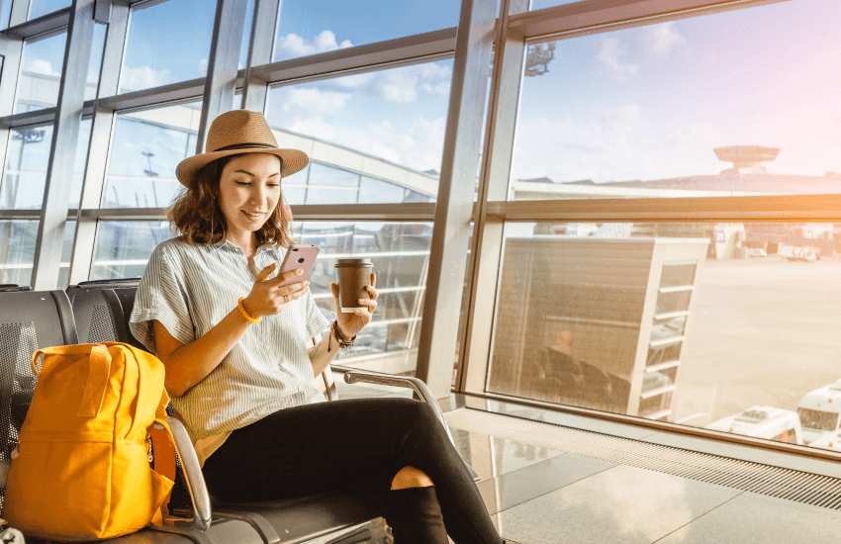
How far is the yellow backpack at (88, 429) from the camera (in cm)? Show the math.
Edge pixels: (88, 343), (88, 540)
Real span ≈ 33.7 cm
Span in the image = 540 - 343 = 197 px
Focal length ≈ 670 px
Depth = focal length * real span / span in the image = 670 * 33.7 / 197 = 114.6 cm
